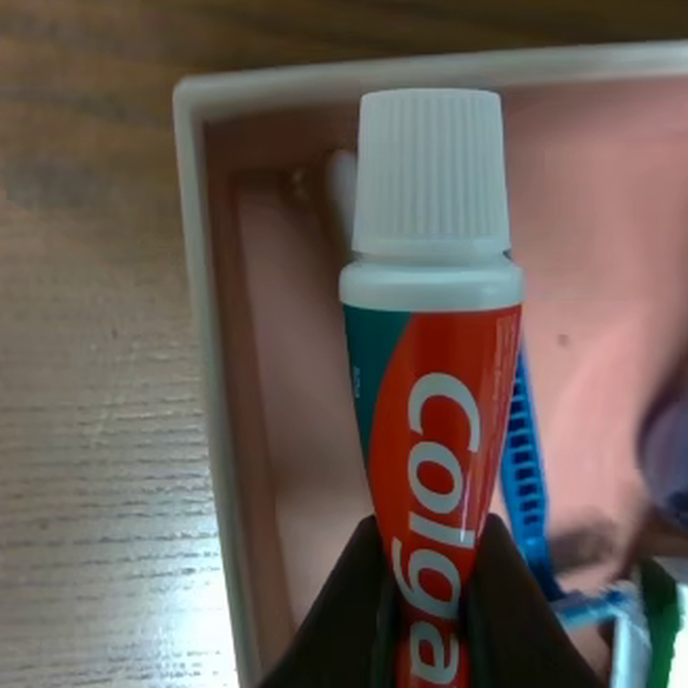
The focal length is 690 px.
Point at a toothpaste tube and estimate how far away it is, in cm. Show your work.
Pixel: (432, 280)
Opposite edges: (354, 388), (510, 388)
Size in pixels = 510 − 354 = 156 px
Physical size ≈ 1.6 cm
Distance from the camera = focal length × physical size ÷ size in pixels = 690 × 1.6 ÷ 156 = 7.1 cm
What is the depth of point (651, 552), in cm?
18.9
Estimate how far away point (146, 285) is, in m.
0.161
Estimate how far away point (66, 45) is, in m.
0.152
